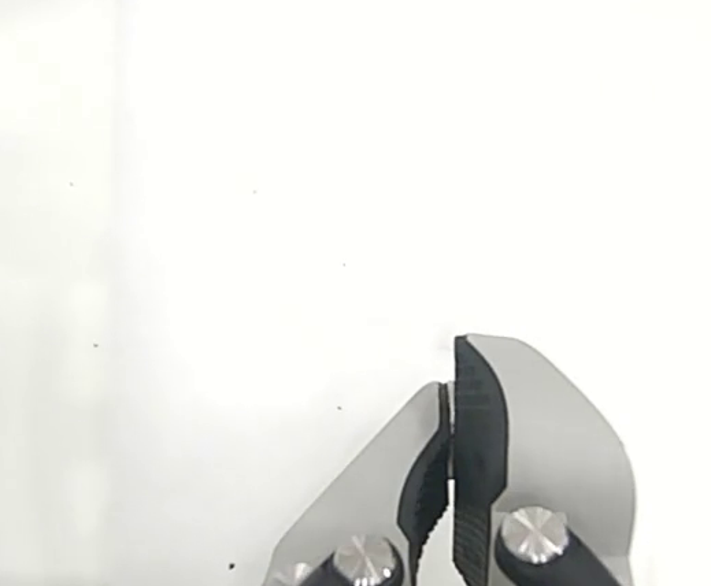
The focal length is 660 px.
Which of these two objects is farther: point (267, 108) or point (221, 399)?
point (267, 108)

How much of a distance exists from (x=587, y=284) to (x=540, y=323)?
0.025 meters

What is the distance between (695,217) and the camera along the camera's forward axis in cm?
24.8

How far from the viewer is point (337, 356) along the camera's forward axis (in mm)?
194

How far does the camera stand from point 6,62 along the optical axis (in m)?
0.213

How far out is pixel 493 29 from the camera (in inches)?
10.35

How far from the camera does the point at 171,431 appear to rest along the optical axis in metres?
0.176

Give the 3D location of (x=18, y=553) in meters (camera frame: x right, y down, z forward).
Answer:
(-0.082, 0.062, 0.156)

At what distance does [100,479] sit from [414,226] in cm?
12.2

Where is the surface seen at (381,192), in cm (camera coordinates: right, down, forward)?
(1.0, -3.5, 22.1)

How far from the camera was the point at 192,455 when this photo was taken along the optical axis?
0.174 m

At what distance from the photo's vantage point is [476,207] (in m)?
0.227

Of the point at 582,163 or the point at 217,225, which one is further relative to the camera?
the point at 582,163

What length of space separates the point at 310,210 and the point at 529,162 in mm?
85

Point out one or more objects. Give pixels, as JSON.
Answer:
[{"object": "key", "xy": [443, 395]}]

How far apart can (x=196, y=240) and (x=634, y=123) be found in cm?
17.8

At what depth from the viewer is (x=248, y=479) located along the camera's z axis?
174mm

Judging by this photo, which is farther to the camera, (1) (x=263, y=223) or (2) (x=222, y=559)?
(1) (x=263, y=223)
